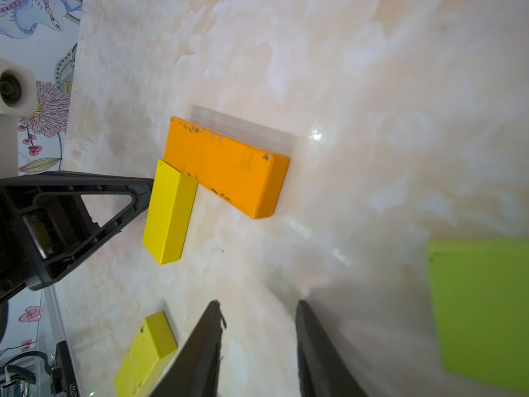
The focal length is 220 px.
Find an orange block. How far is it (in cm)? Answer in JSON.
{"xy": [243, 172], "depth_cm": 10.2}
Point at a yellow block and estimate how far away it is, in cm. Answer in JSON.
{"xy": [175, 186], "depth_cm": 13.6}
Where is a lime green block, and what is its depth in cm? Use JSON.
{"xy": [510, 287], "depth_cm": 5.1}
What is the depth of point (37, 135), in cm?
40.8
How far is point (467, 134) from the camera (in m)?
0.066
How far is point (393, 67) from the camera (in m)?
0.078
